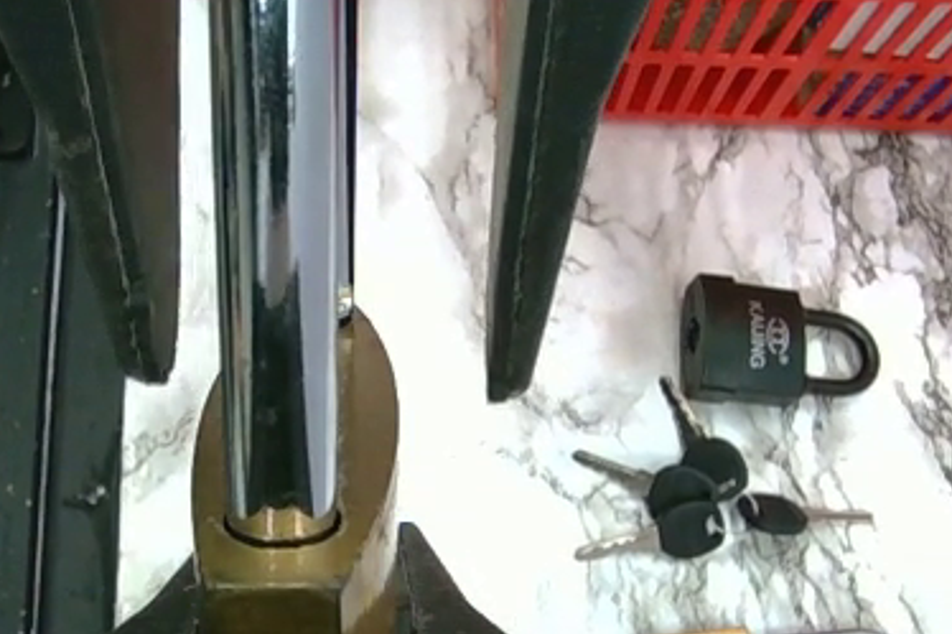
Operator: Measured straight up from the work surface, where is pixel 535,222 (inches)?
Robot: approx. 13.0 inches
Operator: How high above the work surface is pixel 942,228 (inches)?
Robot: approx. 0.0 inches
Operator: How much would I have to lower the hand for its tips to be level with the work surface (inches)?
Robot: approx. 11.1 inches
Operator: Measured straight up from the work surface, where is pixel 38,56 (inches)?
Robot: approx. 13.5 inches
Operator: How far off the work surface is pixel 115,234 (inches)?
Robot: approx. 12.9 inches
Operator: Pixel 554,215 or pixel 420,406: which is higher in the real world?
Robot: pixel 554,215
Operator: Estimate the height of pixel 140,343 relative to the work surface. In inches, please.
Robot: approx. 12.3 inches
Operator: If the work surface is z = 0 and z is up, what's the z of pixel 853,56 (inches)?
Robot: approx. 2.9 inches
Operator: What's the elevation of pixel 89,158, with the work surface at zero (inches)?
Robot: approx. 13.2 inches
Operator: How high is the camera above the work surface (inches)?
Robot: approx. 17.0 inches
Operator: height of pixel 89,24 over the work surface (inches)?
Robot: approx. 13.6 inches
